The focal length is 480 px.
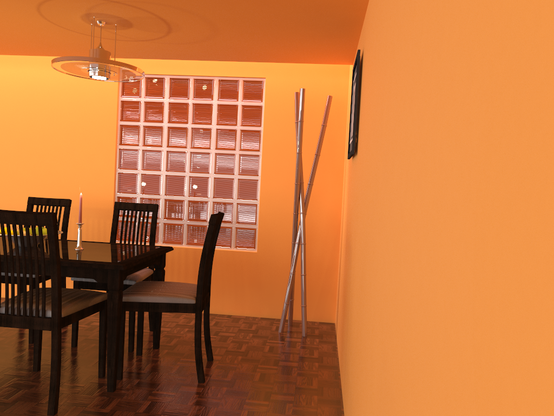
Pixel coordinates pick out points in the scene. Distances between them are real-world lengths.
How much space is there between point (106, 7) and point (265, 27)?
0.74 meters

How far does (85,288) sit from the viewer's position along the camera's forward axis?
8.69ft

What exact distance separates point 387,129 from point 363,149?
677mm

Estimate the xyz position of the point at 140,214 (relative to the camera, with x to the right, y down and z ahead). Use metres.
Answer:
(-0.86, 0.04, 3.02)

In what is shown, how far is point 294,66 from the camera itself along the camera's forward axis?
3.38 meters

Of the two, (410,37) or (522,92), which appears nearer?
(522,92)

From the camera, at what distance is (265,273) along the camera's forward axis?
346cm

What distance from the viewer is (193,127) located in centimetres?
348

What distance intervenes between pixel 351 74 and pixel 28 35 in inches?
74.9

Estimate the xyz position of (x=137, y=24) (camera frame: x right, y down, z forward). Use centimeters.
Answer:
(-69, -91, 238)

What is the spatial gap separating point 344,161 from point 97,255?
1809 mm

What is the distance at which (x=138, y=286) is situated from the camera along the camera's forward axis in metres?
2.38

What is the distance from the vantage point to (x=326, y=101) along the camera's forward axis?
133 inches

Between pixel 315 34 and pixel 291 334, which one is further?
pixel 291 334

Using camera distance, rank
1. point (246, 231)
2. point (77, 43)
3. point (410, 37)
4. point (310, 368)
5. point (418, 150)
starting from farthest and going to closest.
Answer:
point (246, 231), point (77, 43), point (310, 368), point (410, 37), point (418, 150)

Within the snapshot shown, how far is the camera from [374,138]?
1.42 metres

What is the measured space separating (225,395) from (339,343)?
80 centimetres

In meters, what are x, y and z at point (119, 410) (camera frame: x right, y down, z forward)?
(-0.65, 0.83, 1.96)

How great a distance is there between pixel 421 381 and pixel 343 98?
2.91 meters

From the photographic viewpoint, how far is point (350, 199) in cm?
240

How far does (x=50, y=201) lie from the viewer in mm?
3076

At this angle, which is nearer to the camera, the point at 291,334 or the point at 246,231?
the point at 291,334

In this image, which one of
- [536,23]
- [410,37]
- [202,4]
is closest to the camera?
[536,23]
